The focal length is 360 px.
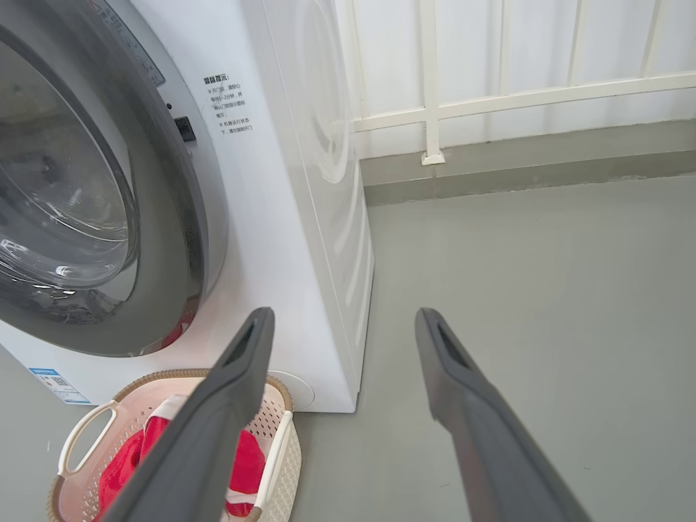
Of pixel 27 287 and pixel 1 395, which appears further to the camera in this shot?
pixel 1 395

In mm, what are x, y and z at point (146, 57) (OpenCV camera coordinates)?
(-176, -178, 314)

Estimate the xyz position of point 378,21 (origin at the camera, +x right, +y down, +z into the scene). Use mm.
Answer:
(91, -716, 1120)

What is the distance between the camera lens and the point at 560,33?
1.074 m

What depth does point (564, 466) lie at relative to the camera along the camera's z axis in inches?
18.50

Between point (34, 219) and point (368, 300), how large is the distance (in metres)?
0.596

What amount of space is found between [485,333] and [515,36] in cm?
91.8

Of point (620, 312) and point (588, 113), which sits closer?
point (620, 312)

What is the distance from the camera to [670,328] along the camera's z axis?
0.635 metres

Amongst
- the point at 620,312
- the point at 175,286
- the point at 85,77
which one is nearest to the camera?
the point at 85,77

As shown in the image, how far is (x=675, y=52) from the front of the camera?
3.482ft

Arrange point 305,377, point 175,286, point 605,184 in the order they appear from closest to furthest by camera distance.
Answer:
point 175,286, point 305,377, point 605,184

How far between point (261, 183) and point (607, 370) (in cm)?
62.2

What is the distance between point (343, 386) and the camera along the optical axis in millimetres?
528

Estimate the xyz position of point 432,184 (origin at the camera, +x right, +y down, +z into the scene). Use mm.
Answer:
(272, -246, 1194)

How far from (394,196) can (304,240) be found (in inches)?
35.62

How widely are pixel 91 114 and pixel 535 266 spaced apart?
34.12 inches

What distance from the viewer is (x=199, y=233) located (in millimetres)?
343

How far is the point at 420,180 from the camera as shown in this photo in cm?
119.4

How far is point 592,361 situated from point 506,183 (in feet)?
2.290

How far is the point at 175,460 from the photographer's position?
0.193 ft

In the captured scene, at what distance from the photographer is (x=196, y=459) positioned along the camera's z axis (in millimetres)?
60

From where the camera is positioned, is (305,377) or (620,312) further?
(620,312)
